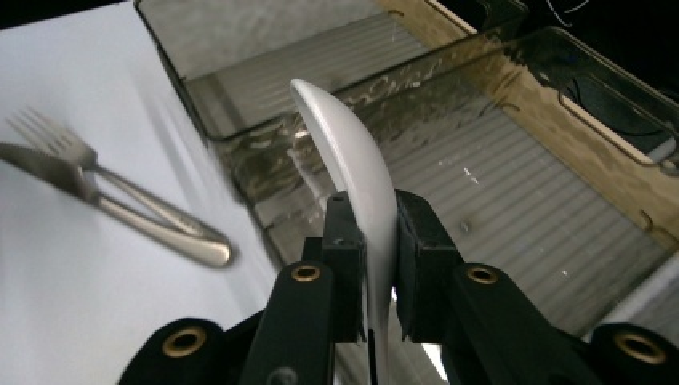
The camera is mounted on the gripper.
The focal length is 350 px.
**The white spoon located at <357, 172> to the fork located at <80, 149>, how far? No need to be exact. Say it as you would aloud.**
two hundred seventy-five millimetres

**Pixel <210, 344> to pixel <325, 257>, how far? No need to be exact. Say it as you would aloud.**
twenty-eight millimetres

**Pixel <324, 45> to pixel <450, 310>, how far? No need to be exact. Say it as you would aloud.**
three hundred twenty-nine millimetres

